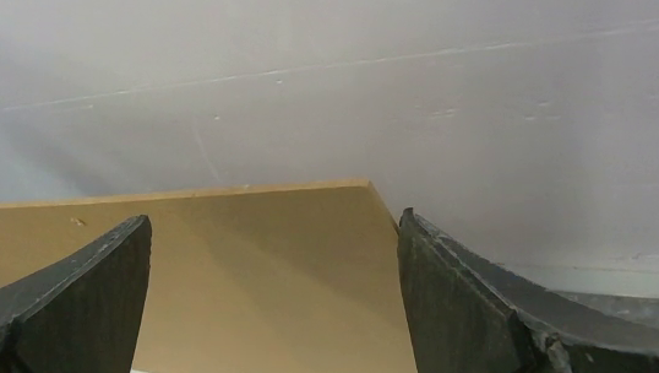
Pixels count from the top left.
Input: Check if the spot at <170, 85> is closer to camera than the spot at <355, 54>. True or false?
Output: False
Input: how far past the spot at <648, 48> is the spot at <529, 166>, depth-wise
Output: 3.6 inches
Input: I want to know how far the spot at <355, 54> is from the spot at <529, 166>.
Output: 5.7 inches
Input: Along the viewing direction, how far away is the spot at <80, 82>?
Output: 15.7 inches
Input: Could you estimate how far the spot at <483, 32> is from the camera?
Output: 11.5 inches
